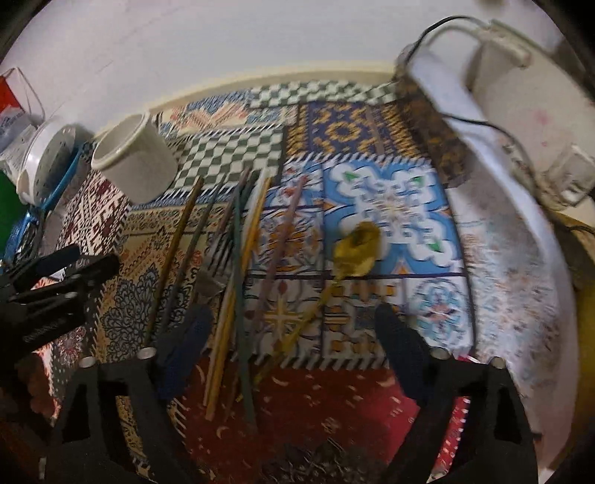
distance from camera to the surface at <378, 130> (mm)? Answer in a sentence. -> In this image, the depth of the surface at <378, 130> is roughly 247 millimeters.
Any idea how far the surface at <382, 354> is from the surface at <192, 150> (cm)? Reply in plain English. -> Straight-line distance, the surface at <382, 354> to the surface at <192, 150>: 31.8 centimeters.
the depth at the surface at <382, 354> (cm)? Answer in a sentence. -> The camera sees the surface at <382, 354> at a depth of 14.9 centimeters.
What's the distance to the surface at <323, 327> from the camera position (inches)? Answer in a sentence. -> The distance from the camera to the surface at <323, 327> is 6.5 inches.
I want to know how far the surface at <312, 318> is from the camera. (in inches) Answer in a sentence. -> The distance from the camera to the surface at <312, 318> is 6.6 inches.
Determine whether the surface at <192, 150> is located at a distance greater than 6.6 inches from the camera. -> yes
